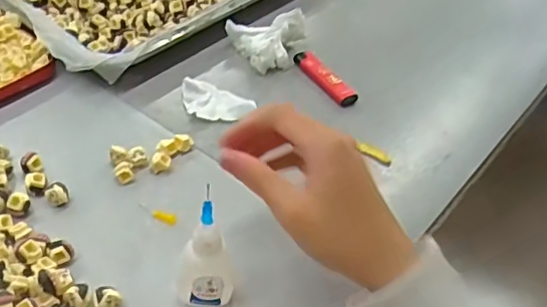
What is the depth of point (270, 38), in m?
0.540
